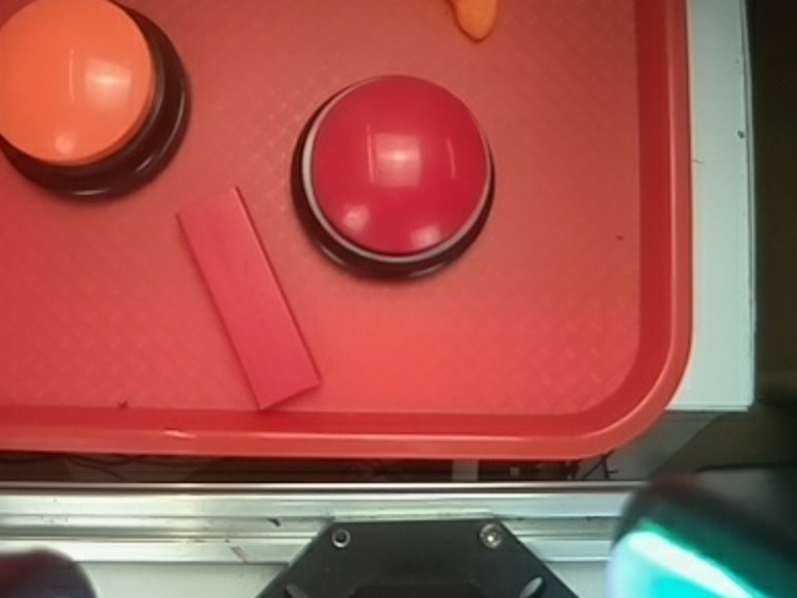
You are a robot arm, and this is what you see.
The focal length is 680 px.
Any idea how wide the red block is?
2.8 cm
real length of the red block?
8.9 cm
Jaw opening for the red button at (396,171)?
7.7 cm
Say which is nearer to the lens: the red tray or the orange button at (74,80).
the orange button
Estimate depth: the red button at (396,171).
26.2 cm
